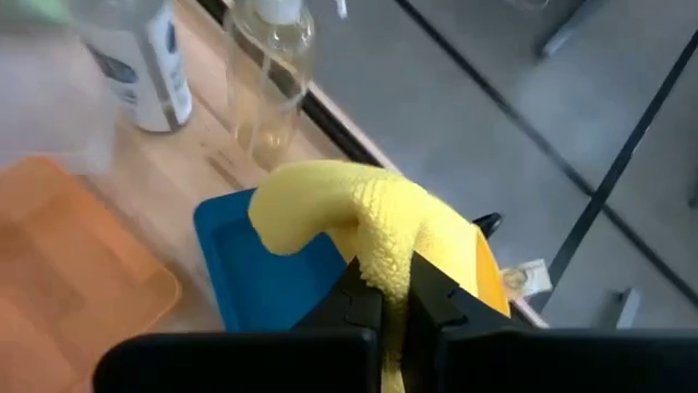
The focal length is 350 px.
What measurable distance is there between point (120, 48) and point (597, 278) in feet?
6.631

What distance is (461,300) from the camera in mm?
69

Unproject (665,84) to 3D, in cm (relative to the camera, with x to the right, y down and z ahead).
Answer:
(206.9, -75.3, 233.6)

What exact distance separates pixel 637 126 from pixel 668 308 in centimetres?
106.5

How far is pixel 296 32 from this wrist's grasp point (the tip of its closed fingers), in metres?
0.213

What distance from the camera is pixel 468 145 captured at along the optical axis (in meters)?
1.695

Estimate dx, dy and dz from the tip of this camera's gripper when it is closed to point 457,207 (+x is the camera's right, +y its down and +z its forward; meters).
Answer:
(0.444, 0.026, 1.458)

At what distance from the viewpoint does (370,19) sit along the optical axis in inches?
69.49

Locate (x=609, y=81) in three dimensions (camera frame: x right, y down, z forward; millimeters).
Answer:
(1577, -722, 2176)

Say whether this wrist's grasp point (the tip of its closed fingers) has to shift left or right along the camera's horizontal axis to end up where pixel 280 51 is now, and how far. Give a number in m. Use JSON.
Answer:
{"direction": "left", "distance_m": 0.066}

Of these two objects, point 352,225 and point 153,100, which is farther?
point 153,100

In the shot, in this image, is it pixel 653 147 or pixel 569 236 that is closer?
pixel 569 236

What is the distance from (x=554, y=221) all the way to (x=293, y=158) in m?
1.650

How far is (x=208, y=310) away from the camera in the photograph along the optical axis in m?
0.378

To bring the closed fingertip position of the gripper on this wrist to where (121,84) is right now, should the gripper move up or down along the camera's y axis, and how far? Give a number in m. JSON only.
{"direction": "up", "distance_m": 0.123}

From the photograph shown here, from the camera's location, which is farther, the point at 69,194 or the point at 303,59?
the point at 69,194

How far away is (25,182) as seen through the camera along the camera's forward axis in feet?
1.075

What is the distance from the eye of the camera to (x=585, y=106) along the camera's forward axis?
2043mm

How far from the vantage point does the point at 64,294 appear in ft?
1.128

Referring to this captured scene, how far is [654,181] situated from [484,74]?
1.198m

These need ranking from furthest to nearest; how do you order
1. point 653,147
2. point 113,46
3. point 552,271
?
1. point 653,147
2. point 552,271
3. point 113,46

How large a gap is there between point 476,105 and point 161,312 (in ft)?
5.716

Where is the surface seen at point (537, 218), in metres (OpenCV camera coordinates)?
(0.874, 0.101, 1.691)

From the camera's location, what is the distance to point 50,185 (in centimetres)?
36.3

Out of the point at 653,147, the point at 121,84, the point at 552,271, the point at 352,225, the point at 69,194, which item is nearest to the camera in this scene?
the point at 352,225

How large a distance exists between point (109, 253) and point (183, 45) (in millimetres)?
277

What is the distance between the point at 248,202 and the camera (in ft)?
1.229
